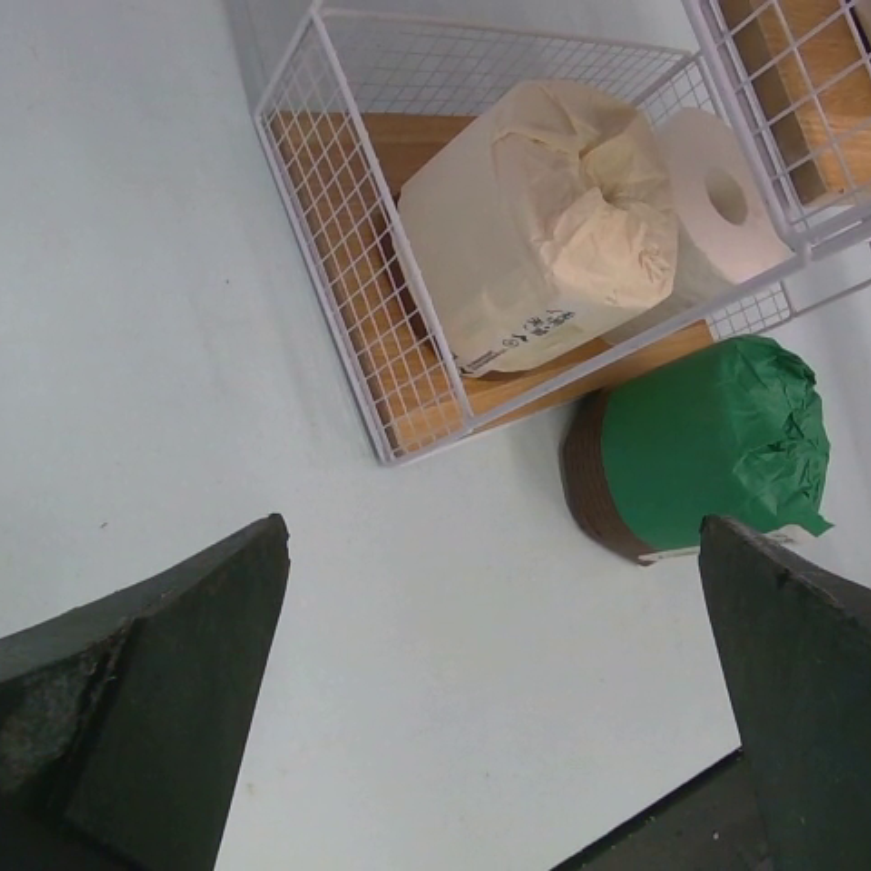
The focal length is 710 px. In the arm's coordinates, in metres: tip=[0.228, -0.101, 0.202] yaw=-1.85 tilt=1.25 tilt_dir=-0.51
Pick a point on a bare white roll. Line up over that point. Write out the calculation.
Bare white roll: pixel (728, 240)
Spot straight below the gripper: (235, 593)
Offset right in the image ≈ 0.220 m
Offset up in the image ≈ 0.193 m
Image right, in the arm's axes = (cos(yaw), sin(yaw)) = (cos(-1.85), sin(-1.85)) = (-0.276, -0.961)
Image up, in the arm's axes = (-sin(yaw), cos(yaw)) = (0.961, -0.276)
Move = offset right × image right + offset up × image up = 0.220 × (-0.276, -0.961) + 0.193 × (0.961, -0.276) = (0.125, -0.265) m
Target = tip + move = (0.228, -0.101) + (0.125, -0.265) = (0.353, -0.366) m
Distance to move = √(0.125² + (-0.265)²) = 0.293 m
Lined up already (within 0.02 m)? 0.293 ≥ 0.02, so no
